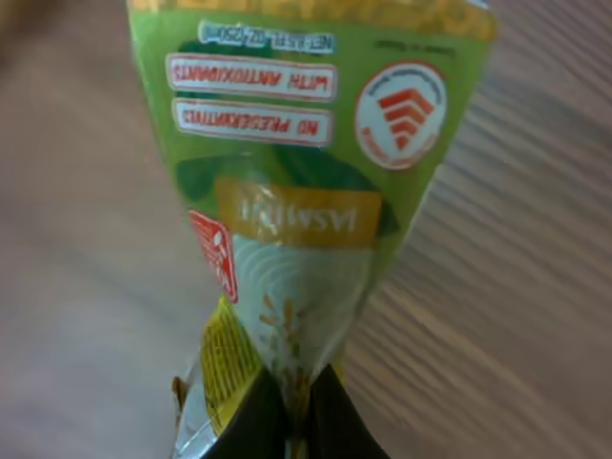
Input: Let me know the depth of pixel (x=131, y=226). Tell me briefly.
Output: Pixel (x=131, y=226) lies at roughly 20.1 centimeters from the camera.
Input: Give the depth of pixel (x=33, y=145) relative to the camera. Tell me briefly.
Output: From the lens, pixel (x=33, y=145) is about 19.7 centimeters away.
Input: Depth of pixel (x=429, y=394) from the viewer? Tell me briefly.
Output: The camera depth at pixel (x=429, y=394) is 20.6 centimeters.
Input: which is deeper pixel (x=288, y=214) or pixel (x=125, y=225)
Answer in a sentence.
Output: Looking at pixel (x=288, y=214) and pixel (x=125, y=225), the one further back is pixel (x=125, y=225).
